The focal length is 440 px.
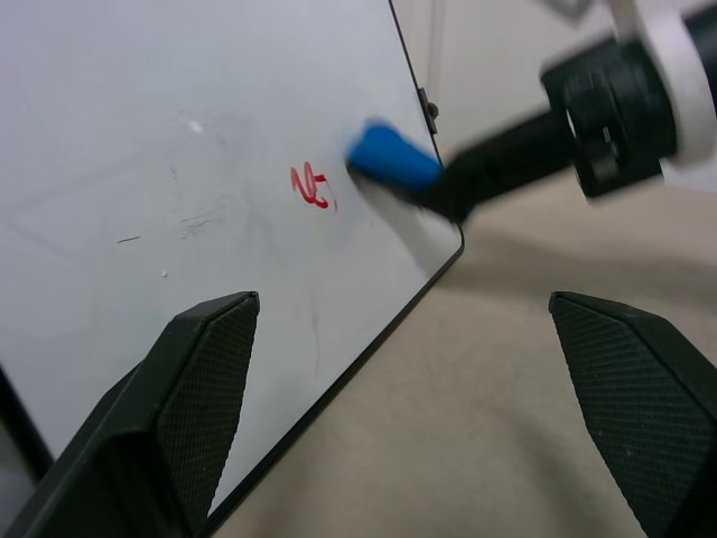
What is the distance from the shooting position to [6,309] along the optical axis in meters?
0.093

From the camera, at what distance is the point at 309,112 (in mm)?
194

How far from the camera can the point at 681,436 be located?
63mm

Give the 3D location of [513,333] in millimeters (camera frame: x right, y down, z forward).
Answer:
(79, 32, 225)

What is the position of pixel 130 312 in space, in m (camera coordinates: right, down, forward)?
(-0.060, 0.011, 0.115)

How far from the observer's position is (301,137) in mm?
187

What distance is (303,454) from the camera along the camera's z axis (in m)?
0.154

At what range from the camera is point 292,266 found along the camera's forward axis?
0.557 ft

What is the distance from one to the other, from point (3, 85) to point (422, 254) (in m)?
0.207

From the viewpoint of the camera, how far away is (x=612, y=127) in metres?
0.166

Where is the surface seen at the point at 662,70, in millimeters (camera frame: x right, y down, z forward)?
(106, -70, 152)

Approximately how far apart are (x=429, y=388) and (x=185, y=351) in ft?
0.446

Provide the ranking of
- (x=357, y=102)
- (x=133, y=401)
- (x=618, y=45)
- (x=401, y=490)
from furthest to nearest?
(x=357, y=102), (x=618, y=45), (x=401, y=490), (x=133, y=401)

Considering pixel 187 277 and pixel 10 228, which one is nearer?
pixel 10 228

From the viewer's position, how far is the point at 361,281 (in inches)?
8.18

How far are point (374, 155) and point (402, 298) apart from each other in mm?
77

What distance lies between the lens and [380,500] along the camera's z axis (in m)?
0.138

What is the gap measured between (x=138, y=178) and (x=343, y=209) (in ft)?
0.322

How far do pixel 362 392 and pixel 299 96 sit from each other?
0.422 ft

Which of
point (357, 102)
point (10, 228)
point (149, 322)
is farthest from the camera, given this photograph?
point (357, 102)

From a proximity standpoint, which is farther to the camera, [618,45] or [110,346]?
[618,45]

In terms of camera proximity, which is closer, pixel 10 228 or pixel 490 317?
pixel 10 228

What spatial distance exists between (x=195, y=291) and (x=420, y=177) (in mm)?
125
